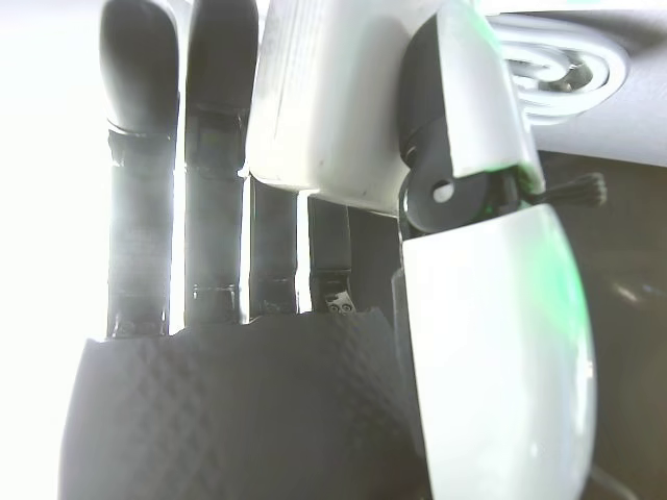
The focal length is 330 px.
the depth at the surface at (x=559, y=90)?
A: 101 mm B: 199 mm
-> B
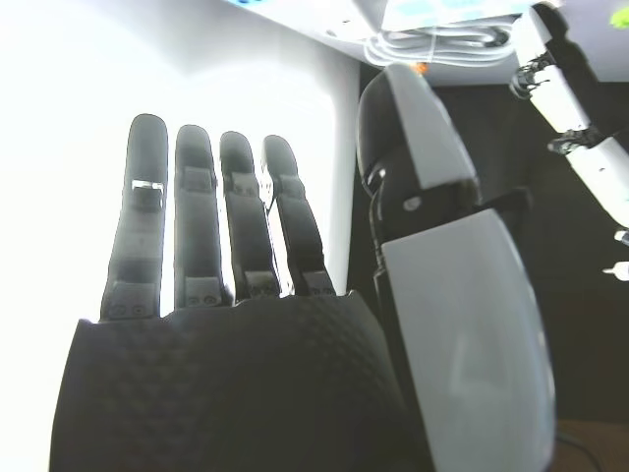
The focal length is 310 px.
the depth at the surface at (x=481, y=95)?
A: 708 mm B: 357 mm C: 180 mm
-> A
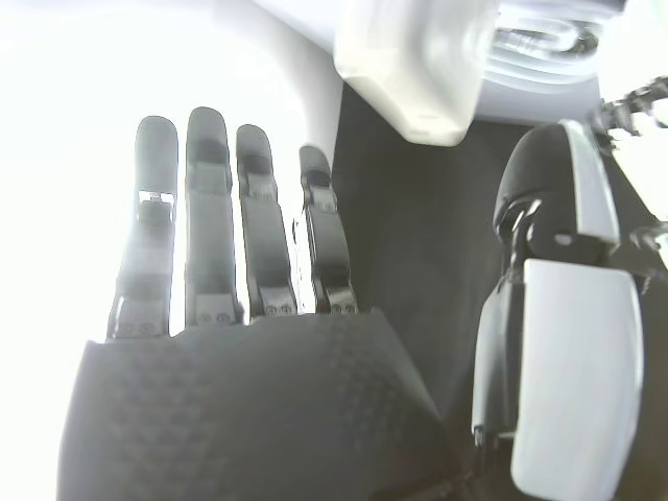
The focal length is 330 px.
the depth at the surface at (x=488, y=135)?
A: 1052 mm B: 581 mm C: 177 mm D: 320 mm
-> B
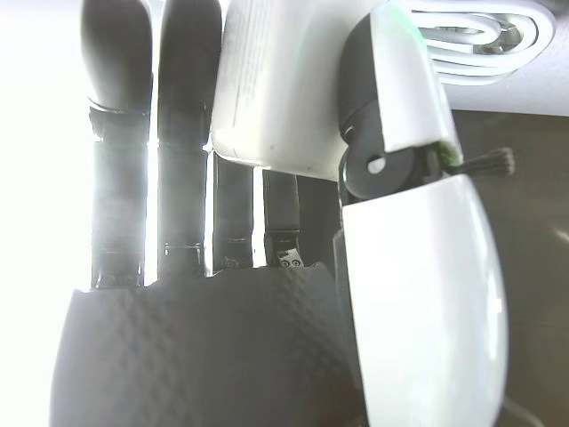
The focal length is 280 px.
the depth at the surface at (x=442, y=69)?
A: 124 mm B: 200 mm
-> B
